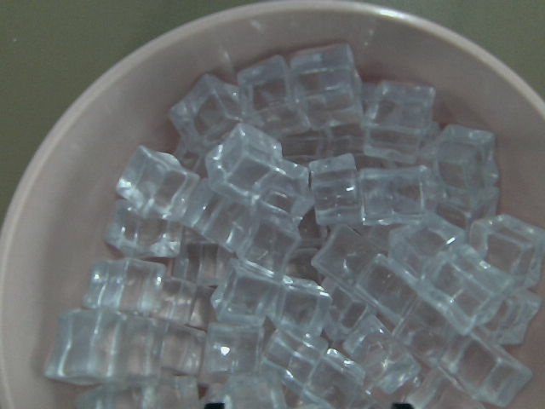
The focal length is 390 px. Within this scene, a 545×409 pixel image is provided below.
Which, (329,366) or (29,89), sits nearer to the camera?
(329,366)

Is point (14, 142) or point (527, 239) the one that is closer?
point (527, 239)

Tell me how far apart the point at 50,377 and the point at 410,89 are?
0.16 metres

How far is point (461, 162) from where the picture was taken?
149mm

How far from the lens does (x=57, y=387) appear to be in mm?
138

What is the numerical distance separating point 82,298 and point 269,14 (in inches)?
4.91

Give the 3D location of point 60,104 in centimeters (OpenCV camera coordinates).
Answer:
(-11.5, -5.3, 21.2)

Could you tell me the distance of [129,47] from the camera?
21.3cm

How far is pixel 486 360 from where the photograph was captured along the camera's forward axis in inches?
6.13

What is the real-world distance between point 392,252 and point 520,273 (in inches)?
1.90

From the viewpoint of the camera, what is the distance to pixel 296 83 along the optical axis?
0.479 feet

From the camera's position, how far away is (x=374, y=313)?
0.559ft

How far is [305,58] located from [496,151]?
3.09 inches

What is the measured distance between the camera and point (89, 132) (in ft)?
0.41

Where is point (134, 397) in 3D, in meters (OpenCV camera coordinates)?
(-0.053, 0.074, 0.149)

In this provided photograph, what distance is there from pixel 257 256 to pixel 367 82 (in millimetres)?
85

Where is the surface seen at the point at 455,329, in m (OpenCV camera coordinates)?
(0.071, 0.049, 0.153)

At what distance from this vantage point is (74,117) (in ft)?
0.38

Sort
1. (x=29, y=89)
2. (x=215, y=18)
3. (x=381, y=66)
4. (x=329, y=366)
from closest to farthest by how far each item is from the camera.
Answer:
(x=215, y=18), (x=381, y=66), (x=329, y=366), (x=29, y=89)

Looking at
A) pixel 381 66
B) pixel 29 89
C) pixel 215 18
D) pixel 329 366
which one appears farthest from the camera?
pixel 29 89

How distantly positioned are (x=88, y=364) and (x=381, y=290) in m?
0.11

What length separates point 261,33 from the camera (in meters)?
0.13

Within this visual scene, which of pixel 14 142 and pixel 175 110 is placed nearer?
pixel 175 110
